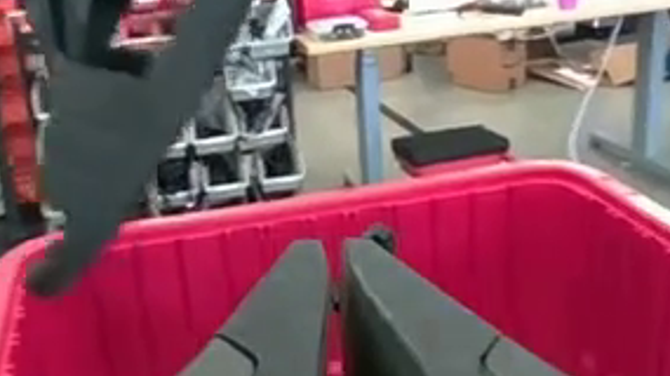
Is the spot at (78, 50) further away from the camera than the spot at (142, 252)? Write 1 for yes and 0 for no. 0
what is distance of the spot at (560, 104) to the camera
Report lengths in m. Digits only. 3.86
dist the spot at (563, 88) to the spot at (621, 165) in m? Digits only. 0.98
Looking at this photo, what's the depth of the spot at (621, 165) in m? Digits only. 3.22
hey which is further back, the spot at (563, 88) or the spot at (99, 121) spot at (563, 88)
